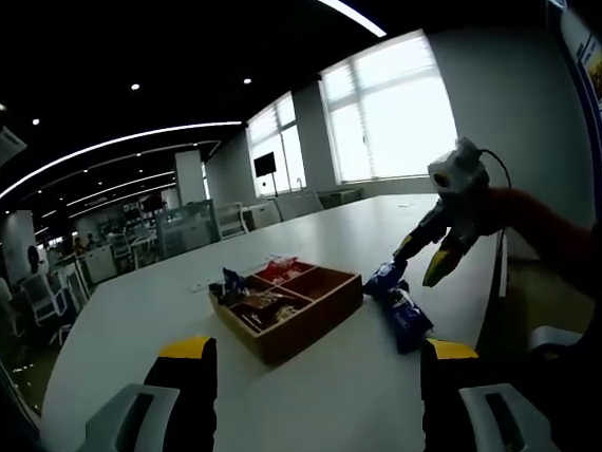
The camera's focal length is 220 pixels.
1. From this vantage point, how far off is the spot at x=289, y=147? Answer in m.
About 3.753 m.
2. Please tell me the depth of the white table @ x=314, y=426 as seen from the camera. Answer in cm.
About 14.1 cm.
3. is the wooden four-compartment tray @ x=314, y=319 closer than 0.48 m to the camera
Yes.
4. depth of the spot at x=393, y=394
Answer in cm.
About 15.7 cm.
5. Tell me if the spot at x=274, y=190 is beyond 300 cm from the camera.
Yes.
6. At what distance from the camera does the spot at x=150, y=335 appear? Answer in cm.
About 31.9 cm.
